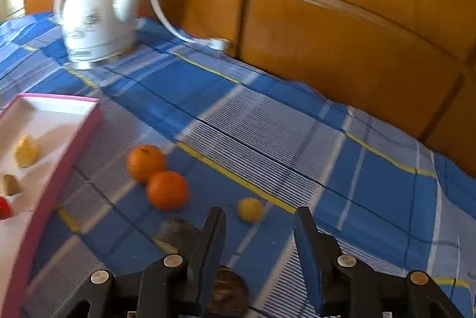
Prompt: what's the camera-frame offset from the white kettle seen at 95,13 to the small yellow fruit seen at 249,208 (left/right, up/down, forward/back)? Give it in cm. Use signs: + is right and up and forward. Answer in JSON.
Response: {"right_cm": 26.8, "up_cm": -28.5, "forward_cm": -7.3}

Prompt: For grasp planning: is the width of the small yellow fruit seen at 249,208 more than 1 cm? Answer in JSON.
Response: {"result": true}

